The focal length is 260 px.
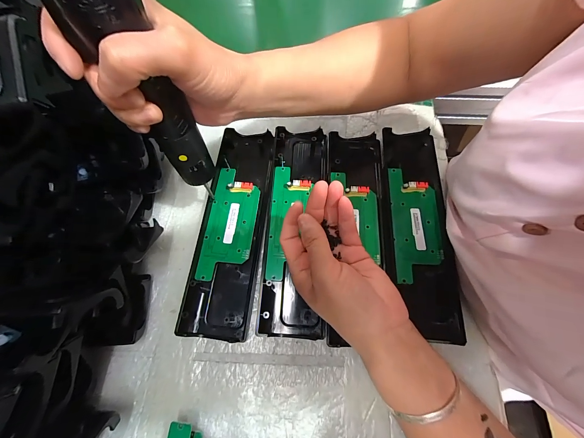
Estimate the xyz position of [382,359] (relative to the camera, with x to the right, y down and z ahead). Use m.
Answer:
(0.063, 0.098, 0.180)

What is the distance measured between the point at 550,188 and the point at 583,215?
2.0 cm

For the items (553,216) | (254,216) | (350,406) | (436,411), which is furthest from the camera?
(254,216)

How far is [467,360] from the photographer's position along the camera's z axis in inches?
10.00

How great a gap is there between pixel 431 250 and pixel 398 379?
0.15 m

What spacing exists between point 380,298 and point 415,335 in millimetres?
38

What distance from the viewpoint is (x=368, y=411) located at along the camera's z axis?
0.793ft

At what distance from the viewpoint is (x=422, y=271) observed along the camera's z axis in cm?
29.0

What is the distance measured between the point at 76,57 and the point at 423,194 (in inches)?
12.83

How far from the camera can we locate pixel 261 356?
0.859 ft

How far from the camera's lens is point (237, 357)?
0.26 meters

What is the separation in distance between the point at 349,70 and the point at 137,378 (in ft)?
1.18

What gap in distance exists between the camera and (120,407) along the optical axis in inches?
9.69

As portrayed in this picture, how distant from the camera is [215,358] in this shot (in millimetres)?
261

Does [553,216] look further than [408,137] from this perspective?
No

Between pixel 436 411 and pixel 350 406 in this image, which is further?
pixel 350 406

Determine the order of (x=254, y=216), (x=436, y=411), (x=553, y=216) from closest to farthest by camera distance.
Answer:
1. (x=553, y=216)
2. (x=436, y=411)
3. (x=254, y=216)

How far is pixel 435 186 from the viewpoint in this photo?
0.31m

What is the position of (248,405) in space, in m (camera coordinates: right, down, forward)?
(-0.041, 0.176, 0.244)

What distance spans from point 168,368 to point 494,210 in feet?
1.03

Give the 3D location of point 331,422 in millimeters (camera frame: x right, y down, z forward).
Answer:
(36, 187, 239)

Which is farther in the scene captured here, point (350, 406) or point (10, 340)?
point (350, 406)

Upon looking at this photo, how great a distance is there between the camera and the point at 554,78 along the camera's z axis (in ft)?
0.49
